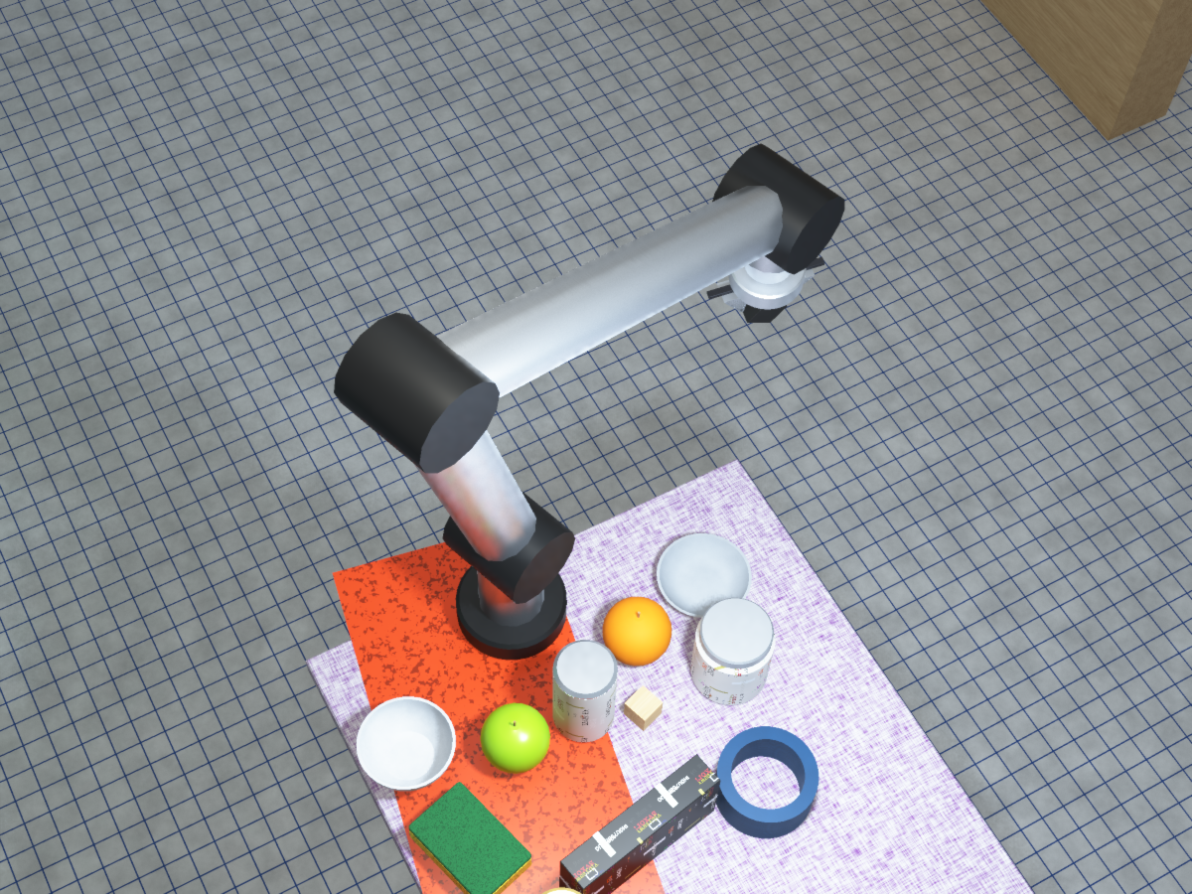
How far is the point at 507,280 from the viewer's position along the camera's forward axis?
3271 mm

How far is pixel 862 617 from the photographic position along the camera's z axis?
2.926 meters

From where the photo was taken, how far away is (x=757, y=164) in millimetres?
1777

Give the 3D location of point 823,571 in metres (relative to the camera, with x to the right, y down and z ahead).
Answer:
(0.379, 0.207, 2.968)

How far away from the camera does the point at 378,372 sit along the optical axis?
143.2cm

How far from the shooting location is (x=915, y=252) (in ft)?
10.912

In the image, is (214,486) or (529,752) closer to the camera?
(529,752)

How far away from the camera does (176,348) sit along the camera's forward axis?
10.420 feet

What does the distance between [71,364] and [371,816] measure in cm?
101.3

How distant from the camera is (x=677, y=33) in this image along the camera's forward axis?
142.05 inches

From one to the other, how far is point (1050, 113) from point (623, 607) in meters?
2.005

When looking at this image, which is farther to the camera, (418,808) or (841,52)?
(841,52)

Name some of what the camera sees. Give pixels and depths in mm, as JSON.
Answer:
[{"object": "bowl", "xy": [405, 743], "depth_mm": 1886}]

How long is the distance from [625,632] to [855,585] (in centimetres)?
113.6

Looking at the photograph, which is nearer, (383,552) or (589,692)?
(589,692)

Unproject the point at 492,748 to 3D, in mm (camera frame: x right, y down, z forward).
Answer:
(-107, 310, 1833)

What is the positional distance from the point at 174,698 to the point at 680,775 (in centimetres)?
128.4

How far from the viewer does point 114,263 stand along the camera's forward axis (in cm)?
327.1
